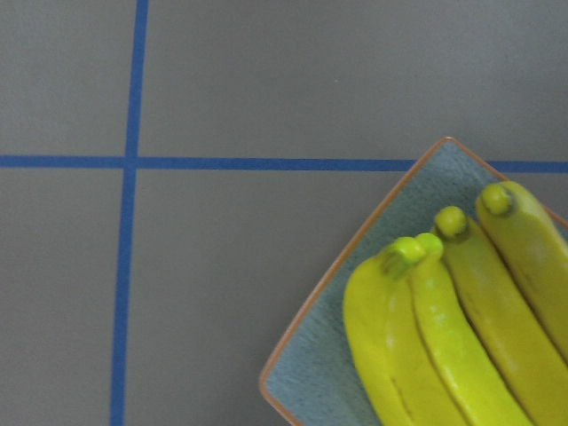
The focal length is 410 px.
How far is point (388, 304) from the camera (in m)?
0.231
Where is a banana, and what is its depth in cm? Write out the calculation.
Location: (529, 363)
Endpoints: (476, 333), (526, 304)
Size in pixels = sqrt((526 - 476)^2 + (333 - 304)^2) = 58 px
Real size: about 3.3 cm
Depth = focal length * real size / size in pixels = 410 * 3.3 / 58 = 23.3 cm
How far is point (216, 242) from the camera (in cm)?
31.8
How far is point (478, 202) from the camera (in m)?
0.247
